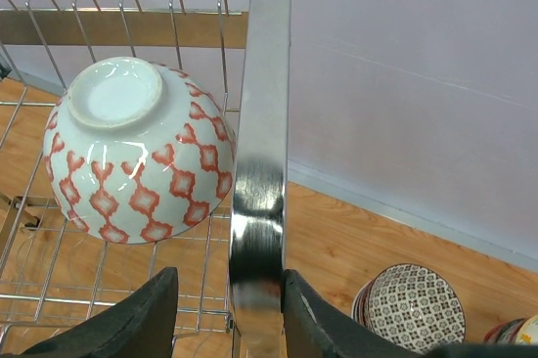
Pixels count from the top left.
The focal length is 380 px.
The width of the red-patterned bowl is 4 inches.
From where the picture was taken, the red-patterned bowl is about 7 inches away.
